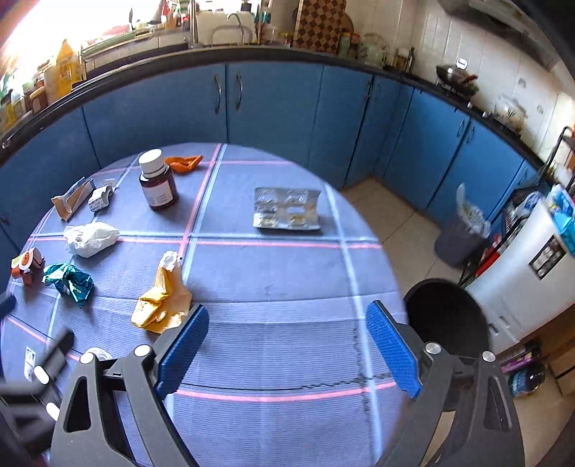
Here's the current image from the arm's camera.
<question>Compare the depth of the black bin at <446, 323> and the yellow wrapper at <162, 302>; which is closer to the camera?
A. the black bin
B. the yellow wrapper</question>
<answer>B</answer>
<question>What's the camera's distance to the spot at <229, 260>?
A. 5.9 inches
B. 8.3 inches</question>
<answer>B</answer>
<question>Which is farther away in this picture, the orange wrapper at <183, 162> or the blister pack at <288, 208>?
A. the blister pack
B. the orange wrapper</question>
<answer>B</answer>
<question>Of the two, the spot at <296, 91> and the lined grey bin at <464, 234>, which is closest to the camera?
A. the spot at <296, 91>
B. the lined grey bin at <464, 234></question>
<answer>A</answer>
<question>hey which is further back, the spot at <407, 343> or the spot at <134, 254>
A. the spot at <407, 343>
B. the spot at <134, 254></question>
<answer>B</answer>
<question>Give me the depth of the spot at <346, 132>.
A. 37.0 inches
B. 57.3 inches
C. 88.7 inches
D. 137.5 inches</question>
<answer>A</answer>
